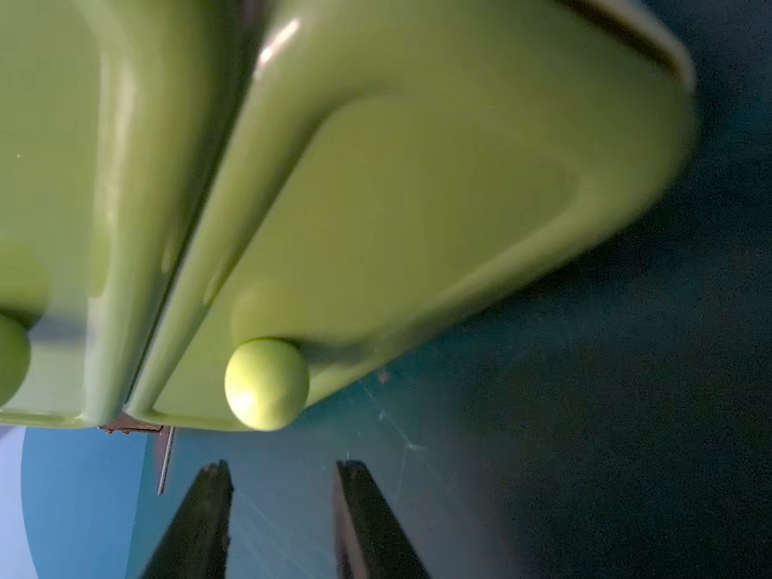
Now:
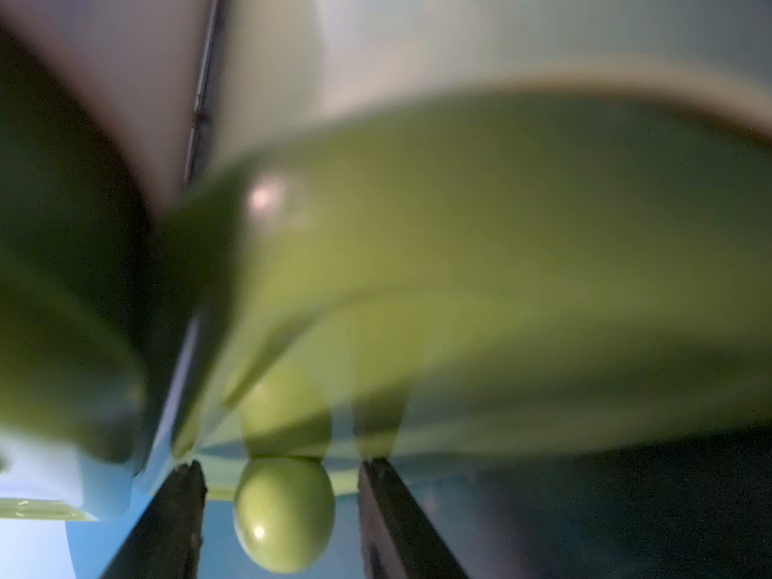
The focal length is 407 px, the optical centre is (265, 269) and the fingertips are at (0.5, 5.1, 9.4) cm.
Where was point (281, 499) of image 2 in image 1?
[264, 364]
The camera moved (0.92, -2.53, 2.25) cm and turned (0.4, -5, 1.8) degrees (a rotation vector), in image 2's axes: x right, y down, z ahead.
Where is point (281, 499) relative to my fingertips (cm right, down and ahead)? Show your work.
Same point in image 1: (264, 364)
Lens distortion: small
Corrected for the turn = (264, 364) rotated by (-0.4, 5, -1.8) degrees = (303, 367)
Disparity in y = 367 - 499 = -132 px
Pixels from centre = 367 - 269 = 98 px
Depth = (focal length * move down - pixels from centre * move ahead) / disparity = (407 * (-2.53) - 98 * 2.25) / (-132) = (-1029.71 - 220.5) / (-132) = -1250.21 / (-132) = 9.5 cm
Right of the camera ~ 0.4 cm
Down from the camera ~ 5.0 cm
From the fingertips = (right, down, depth) - fingertips = (0.4, 5.0, 9.5) - (0.5, 5.1, 9.4) = (-0.1, -0.1, 0.1) cm
Between the fingers? yes
